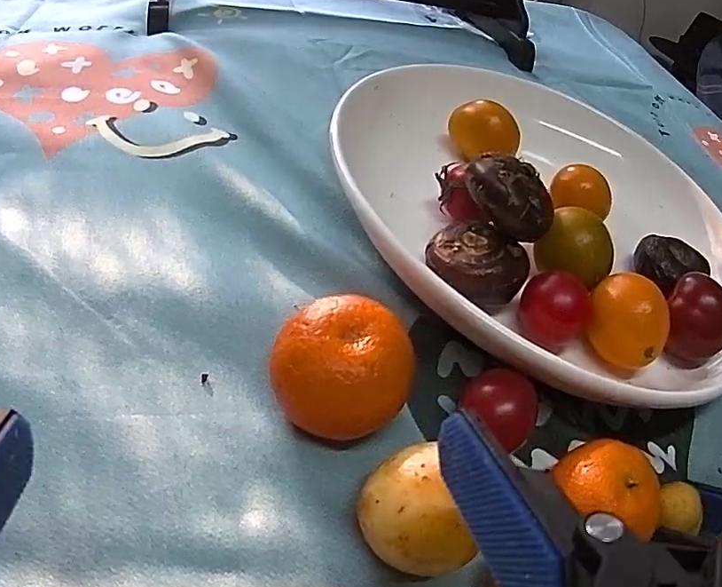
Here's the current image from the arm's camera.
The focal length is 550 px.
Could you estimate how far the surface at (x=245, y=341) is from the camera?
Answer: 19.3 cm.
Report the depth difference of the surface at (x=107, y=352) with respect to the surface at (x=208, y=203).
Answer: Around -6.3 cm, I think.
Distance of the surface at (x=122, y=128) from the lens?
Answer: The camera is 26.2 cm from the surface at (x=122, y=128).
